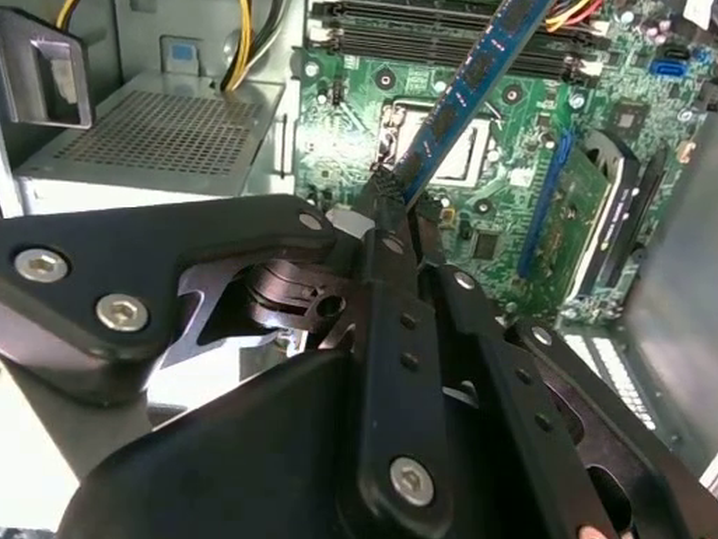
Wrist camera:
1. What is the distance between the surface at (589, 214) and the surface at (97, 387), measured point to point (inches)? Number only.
10.8
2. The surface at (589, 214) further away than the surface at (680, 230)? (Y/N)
N
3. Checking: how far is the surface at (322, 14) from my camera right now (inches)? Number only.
11.2
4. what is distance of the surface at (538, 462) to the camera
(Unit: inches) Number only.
3.0
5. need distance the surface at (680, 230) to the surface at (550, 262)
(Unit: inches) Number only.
3.6
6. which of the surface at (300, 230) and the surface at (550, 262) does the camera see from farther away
surface at (550, 262)
